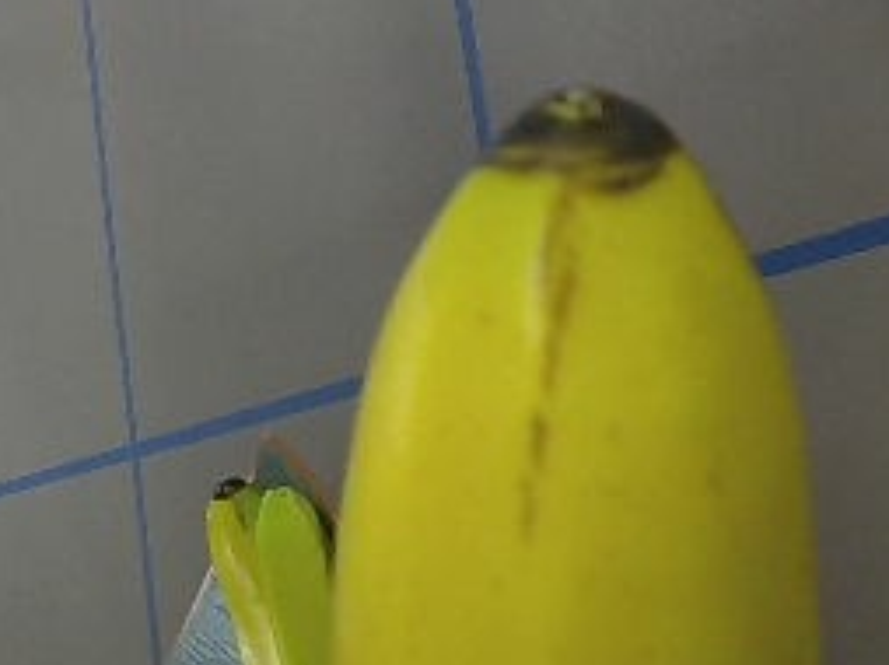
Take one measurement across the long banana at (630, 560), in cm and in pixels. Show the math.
True size: about 3.8 cm
Endpoints: (341, 560), (813, 560)
Size in the image = 813 - 341 = 472 px
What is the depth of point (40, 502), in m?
1.177
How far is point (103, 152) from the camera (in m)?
1.093
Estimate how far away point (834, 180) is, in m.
0.590
